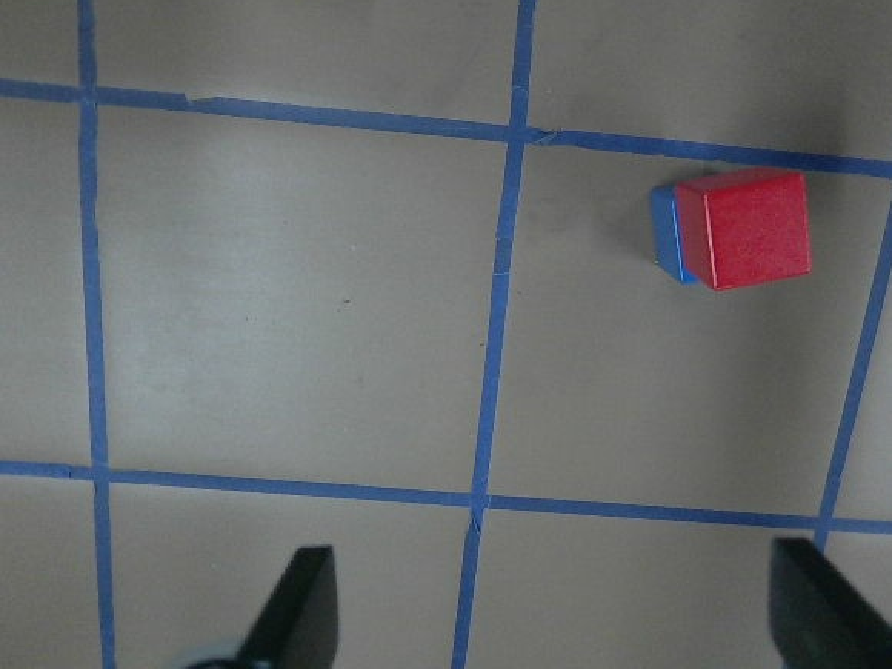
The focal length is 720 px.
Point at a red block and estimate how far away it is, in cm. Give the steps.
Pixel: (743, 219)
Edge pixels: (682, 235), (806, 220)
Span in the image = √((806 − 682)² + (235 − 220)²) = 125 px
Physical span ≈ 6.0 cm
Distance = focal length × physical span ÷ span in the image = 720 × 6.0 ÷ 125 = 34.6 cm
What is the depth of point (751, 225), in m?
0.340
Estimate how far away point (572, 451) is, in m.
0.470
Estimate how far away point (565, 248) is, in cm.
43.7
